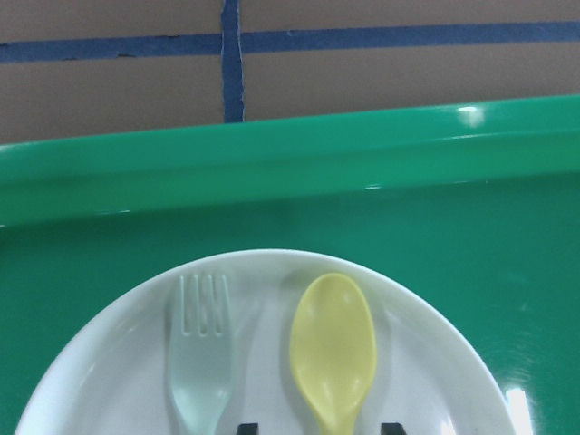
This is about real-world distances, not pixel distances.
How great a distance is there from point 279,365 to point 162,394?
46 millimetres

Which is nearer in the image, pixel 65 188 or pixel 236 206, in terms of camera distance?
pixel 65 188

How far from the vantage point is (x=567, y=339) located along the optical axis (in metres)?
0.178

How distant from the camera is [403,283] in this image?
0.587 feet

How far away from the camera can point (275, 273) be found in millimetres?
164

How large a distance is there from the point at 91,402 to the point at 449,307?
0.147 metres

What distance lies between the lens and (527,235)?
0.182 meters

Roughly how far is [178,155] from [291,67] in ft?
0.239

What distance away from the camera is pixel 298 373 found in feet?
0.516

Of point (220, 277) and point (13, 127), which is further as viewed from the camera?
point (13, 127)

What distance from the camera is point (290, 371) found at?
0.538 ft

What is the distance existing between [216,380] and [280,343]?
0.092 ft

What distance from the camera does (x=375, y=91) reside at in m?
0.190

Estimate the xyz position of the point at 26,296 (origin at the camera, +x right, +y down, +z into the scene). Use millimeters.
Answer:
(-107, 31, 170)

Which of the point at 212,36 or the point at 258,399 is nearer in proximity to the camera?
the point at 258,399

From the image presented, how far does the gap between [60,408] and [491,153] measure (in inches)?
7.43

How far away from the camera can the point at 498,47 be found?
0.193 meters

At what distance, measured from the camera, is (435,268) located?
0.590 ft

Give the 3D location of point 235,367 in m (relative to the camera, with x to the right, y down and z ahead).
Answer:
(-0.021, 0.057, 0.163)

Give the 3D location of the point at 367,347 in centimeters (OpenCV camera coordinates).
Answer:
(2.9, 4.9, 15.9)

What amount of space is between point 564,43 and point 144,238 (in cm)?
21.0
